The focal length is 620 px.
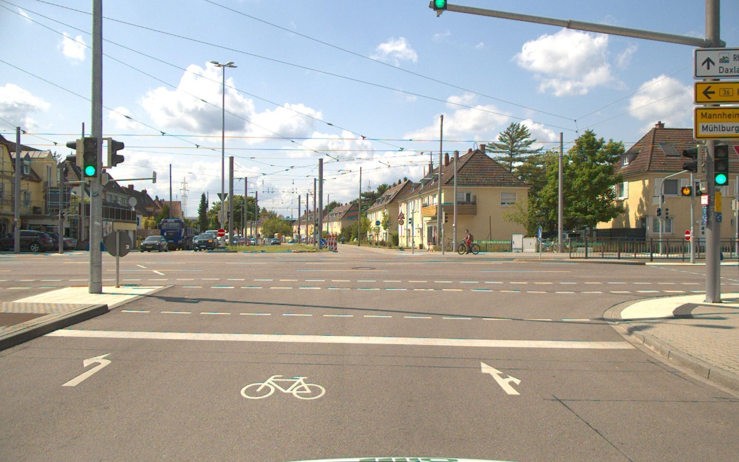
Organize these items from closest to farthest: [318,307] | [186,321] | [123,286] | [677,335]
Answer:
[677,335] → [186,321] → [318,307] → [123,286]

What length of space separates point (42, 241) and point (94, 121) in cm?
4133

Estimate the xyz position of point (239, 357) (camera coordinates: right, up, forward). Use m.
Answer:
(-1.59, -1.45, 7.26)

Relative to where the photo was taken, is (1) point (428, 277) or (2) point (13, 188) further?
(2) point (13, 188)

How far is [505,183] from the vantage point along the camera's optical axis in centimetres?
6402

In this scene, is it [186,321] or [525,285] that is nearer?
[186,321]

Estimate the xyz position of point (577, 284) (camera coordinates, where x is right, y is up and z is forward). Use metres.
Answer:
(5.42, -1.47, 16.70)

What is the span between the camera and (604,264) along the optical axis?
2343 centimetres

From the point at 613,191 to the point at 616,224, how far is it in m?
5.54

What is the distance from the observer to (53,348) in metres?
7.59

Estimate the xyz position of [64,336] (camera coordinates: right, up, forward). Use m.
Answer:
(-4.17, -1.40, 8.34)

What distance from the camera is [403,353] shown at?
782 cm

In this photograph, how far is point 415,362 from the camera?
730 centimetres

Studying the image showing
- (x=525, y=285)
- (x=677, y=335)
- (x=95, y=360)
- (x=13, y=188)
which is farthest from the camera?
(x=13, y=188)

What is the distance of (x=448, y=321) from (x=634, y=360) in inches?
133

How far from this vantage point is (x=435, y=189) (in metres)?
66.1

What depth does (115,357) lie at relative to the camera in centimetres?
701

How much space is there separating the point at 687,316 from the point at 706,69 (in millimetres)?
5256

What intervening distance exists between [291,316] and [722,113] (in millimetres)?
9622

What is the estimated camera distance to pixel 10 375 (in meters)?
6.20

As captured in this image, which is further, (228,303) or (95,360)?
(228,303)

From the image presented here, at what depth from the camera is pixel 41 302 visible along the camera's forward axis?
11.5 metres

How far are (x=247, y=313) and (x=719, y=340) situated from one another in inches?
289
